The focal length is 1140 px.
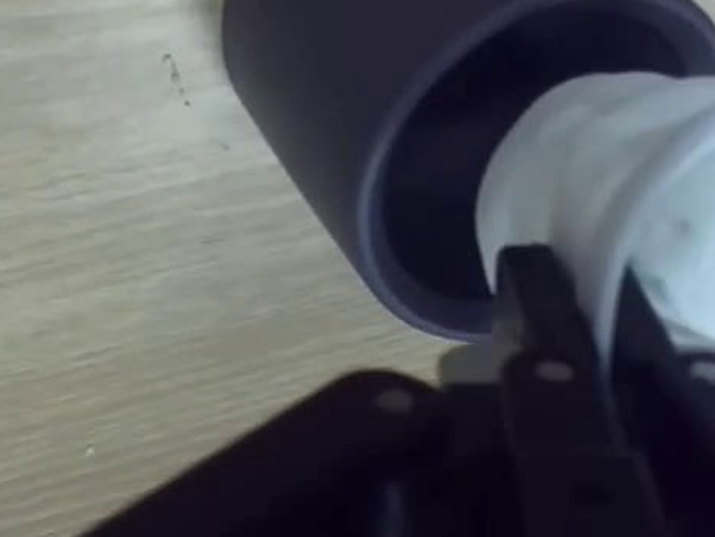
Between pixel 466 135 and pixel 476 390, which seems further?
pixel 466 135

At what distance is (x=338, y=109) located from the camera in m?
0.209

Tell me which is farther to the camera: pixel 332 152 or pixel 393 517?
pixel 332 152

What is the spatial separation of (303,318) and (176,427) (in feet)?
0.172

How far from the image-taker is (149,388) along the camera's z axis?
0.338 meters

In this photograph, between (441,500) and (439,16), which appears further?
(439,16)

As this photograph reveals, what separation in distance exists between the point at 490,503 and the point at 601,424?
1.7 cm

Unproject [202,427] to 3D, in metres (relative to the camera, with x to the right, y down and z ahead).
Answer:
(-0.048, 0.049, 0.357)

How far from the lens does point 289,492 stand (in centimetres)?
10.6

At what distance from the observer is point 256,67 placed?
0.816 feet

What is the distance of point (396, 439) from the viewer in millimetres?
115

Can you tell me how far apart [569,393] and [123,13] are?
17.3 centimetres

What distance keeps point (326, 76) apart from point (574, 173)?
6.3 cm

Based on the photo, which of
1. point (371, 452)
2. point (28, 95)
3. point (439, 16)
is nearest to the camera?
point (371, 452)

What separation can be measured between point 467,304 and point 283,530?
0.419 feet

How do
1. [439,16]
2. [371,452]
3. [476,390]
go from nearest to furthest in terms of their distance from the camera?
[371,452]
[476,390]
[439,16]

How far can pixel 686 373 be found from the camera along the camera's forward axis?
0.423ft

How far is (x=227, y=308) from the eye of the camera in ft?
1.081

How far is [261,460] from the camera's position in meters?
0.111

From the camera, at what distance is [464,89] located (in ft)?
0.700

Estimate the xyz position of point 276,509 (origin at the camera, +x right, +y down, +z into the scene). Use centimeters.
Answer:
(-0.7, 2.1, 10.3)

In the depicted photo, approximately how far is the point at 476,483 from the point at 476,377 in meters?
0.023

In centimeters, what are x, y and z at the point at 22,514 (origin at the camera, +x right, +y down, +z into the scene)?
(-10.1, 7.4, 35.2)
